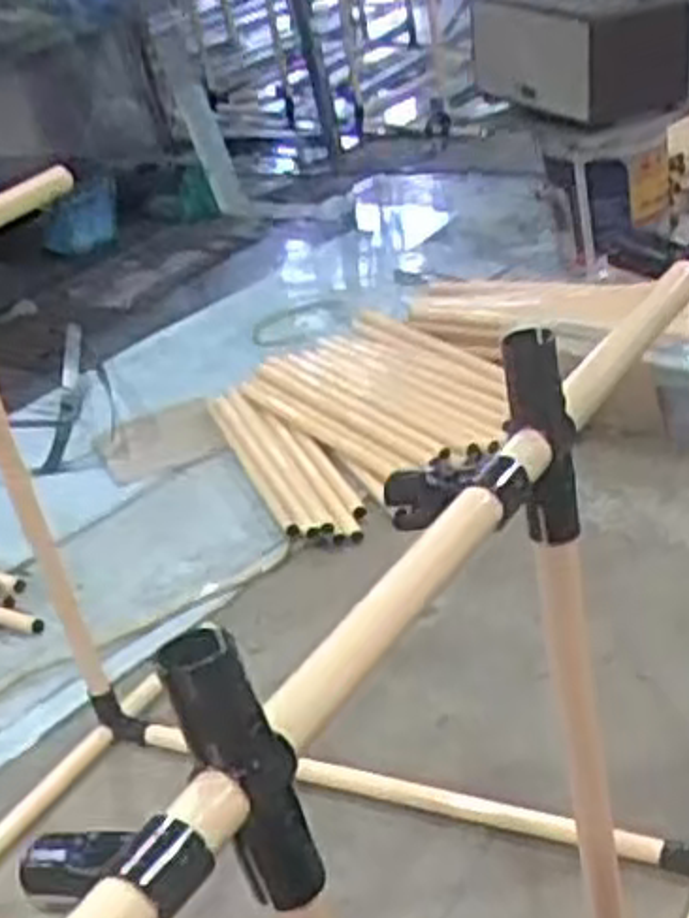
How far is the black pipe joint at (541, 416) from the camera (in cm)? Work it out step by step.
Edges: (521, 328), (566, 544)
Physical size ≈ 12.9 cm
Size in the image = √((566 − 521)² + (544 − 328)²) = 221 px
Focal length ≈ 1230 px
Depth = focal length × physical size / size in the image = 1230 × 12.9 / 221 = 71.8 cm
